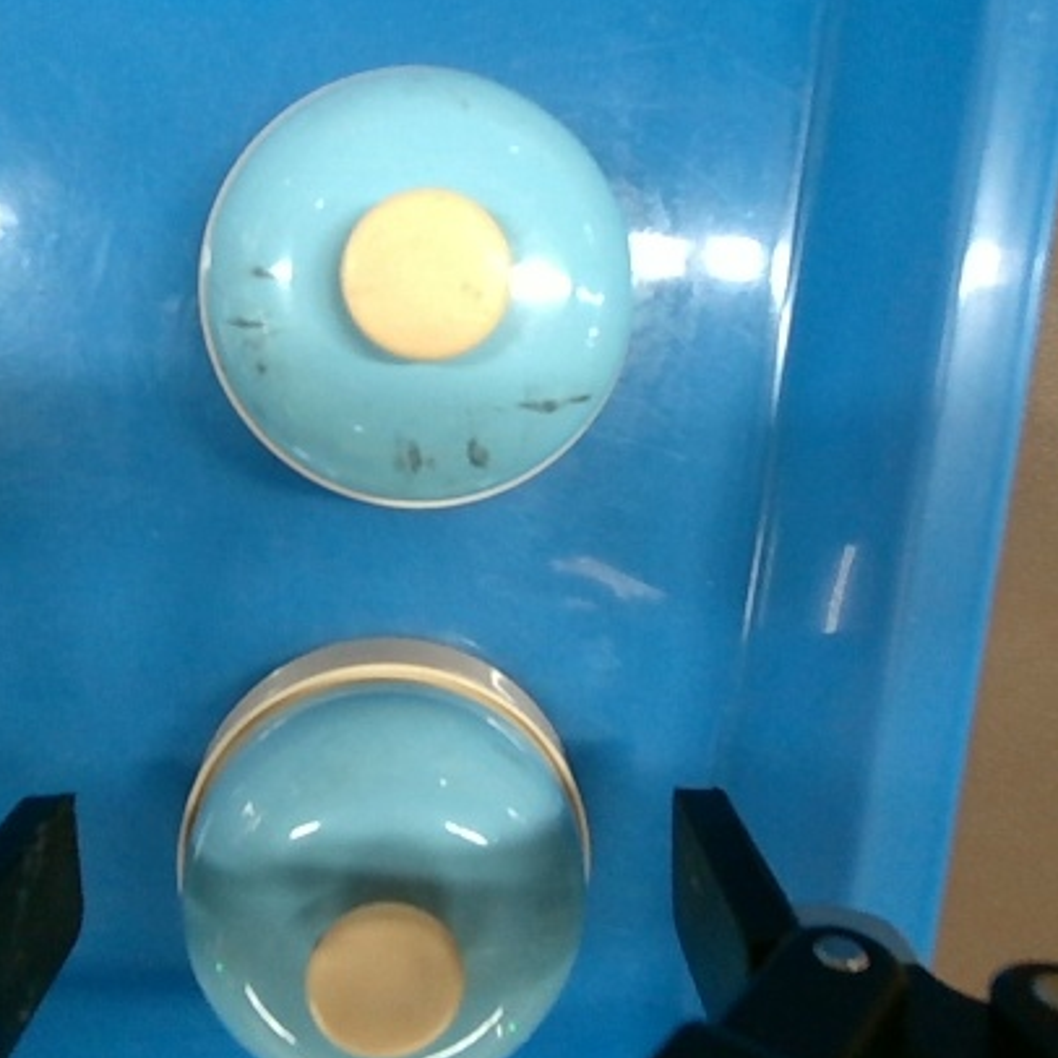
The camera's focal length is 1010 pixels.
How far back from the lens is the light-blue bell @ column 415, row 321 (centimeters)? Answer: About 11.7 centimeters.
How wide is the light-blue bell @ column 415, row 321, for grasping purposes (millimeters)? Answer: About 56 millimeters.
